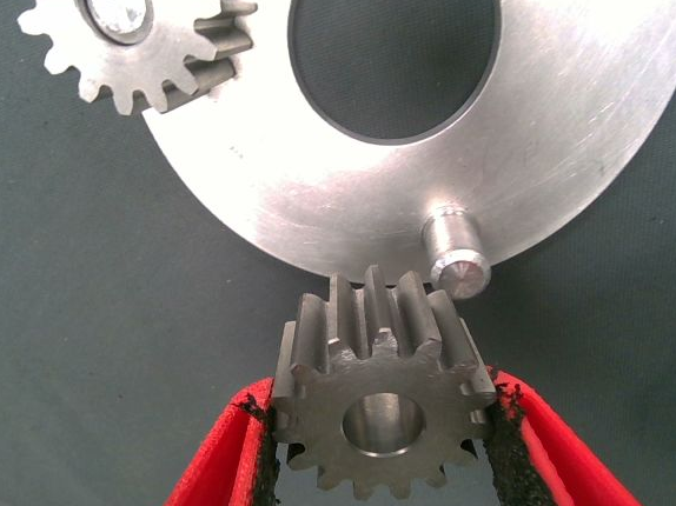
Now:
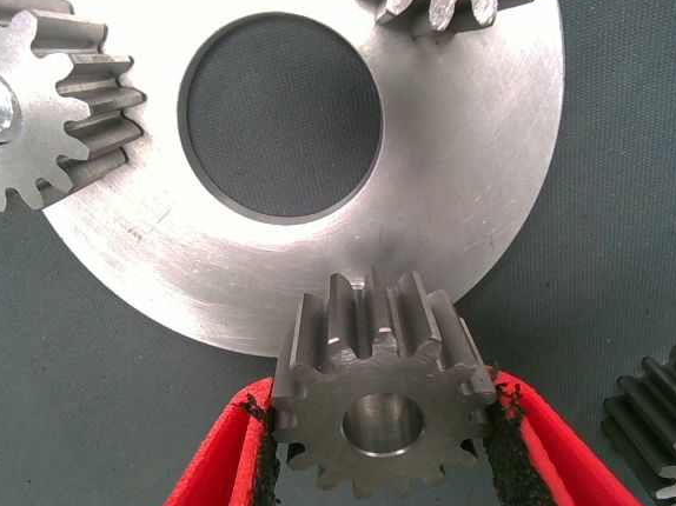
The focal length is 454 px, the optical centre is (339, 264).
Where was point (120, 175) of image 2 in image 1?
[226, 89]
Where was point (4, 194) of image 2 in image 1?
[131, 97]
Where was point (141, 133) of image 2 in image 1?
[251, 44]
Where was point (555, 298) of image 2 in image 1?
[659, 234]
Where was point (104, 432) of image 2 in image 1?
[190, 353]
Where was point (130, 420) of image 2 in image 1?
[215, 343]
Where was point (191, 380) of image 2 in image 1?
[276, 306]
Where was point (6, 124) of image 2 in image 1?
[138, 23]
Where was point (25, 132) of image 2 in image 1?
[155, 31]
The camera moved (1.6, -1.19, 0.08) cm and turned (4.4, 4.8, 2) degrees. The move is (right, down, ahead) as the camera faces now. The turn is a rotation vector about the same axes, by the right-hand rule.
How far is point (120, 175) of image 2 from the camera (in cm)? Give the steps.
Same point in image 1: (226, 89)
Lens distortion: small
Without the rotation = (226, 89) rotated by (-4.4, -4.8, -2) degrees = (183, 129)
Parallax in x = 183 − 120 = 63 px
Pixels from centre = 183 − 339 = -156 px
Depth = (focal length × move right − pixels from centre × move ahead) / parallax = (454 × 1.6 − (-156) × 0.08) / 63 = (726.4 − (-12.48)) / 63 = 738.88 / 63 = 11.7 cm
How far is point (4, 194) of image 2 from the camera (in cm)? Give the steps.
Same point in image 1: (131, 97)
Lens distortion: small
Without the rotation = (131, 97) rotated by (-4.4, -4.8, -2) degrees = (84, 137)
Parallax in x = 84 − 4 = 80 px
Pixels from centre = 84 − 339 = -255 px
Depth = (focal length × move right − pixels from centre × move ahead) / parallax = (454 × 1.6 − (-255) × 0.08) / 80 = (726.4 − (-20.4)) / 80 = 746.8 / 80 = 9.3 cm
